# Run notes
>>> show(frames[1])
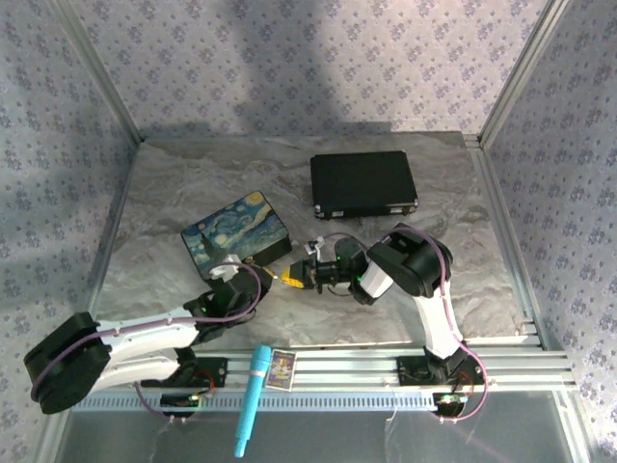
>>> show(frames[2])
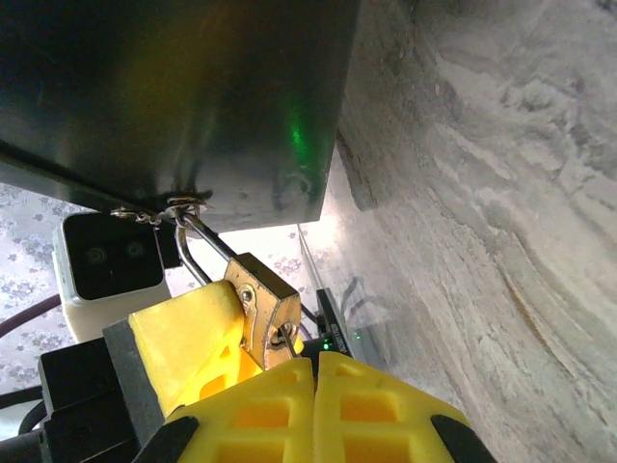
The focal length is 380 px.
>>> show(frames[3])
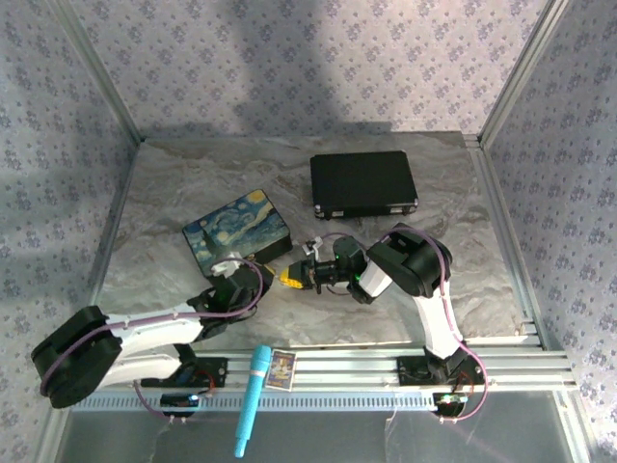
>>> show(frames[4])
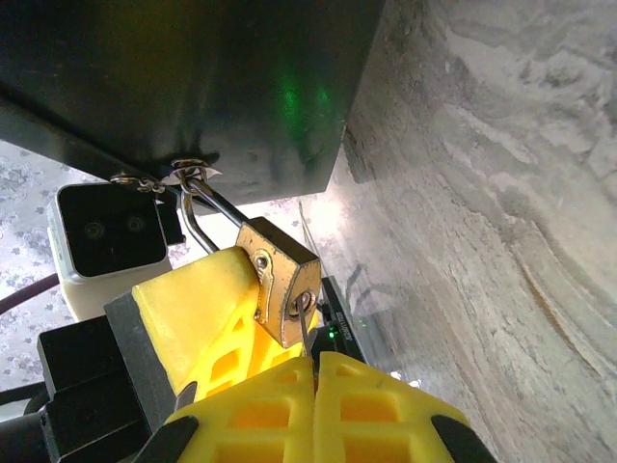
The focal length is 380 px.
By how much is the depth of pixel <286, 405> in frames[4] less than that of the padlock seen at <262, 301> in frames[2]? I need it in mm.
44 millimeters
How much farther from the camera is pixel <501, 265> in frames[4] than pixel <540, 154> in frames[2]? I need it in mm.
21 millimeters
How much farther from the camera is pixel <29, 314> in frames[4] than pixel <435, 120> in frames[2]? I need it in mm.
533 millimeters
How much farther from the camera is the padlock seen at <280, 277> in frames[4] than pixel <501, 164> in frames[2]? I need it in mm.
26 millimeters
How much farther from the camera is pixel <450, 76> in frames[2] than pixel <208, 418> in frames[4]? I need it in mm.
26 millimeters
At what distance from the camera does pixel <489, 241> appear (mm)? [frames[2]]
88 millimeters
